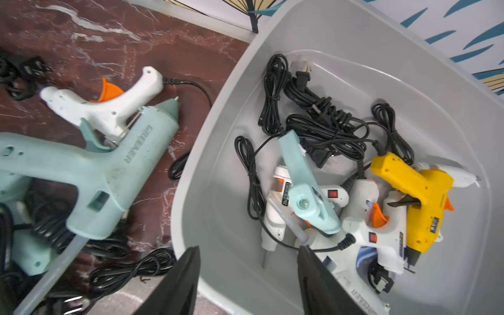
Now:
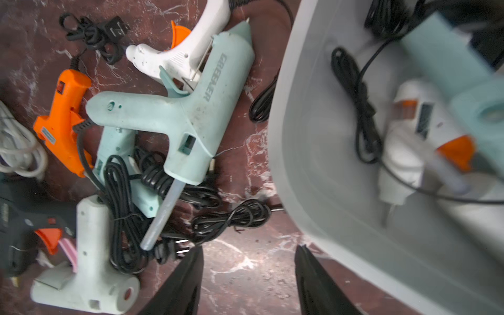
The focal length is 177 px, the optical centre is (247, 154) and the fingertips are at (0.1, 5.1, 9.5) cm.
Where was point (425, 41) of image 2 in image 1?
[285, 146]
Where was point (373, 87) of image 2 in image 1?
[262, 164]
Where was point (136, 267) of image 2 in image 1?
out of view
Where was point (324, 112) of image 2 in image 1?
[228, 177]
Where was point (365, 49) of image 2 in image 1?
[258, 137]
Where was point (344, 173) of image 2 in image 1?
[239, 225]
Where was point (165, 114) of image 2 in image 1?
[79, 168]
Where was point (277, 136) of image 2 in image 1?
[181, 198]
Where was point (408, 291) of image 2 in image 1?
out of view
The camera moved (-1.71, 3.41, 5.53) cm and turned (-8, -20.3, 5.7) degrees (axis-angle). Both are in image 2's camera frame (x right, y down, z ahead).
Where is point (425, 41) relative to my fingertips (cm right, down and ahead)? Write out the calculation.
Match in image 1: (285, 146)
Lens distortion: small, but non-square pixels can throw off triangulation
Depth ≈ 14.4 cm
Right of the camera ≈ 14.5 cm
Down from the camera ≈ -8.6 cm
From the fingertips = (right, down, depth) − fingertips = (14.5, -8.6, 14.4) − (0.1, 5.1, 9.5) = (14.4, -13.7, 4.9) cm
Between the fingers? no
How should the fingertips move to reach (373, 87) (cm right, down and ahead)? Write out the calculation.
Match in image 1: (262, 164)
Lens distortion: small, but non-square pixels can throw off triangulation
Depth ≈ 17.4 cm
Right of the camera ≈ 12.4 cm
Down from the camera ≈ -6.2 cm
From the fingertips = (right, down, depth) − fingertips = (12.4, -6.2, 17.4) − (0.1, 5.1, 9.5) = (12.3, -11.3, 7.9) cm
Between the fingers? no
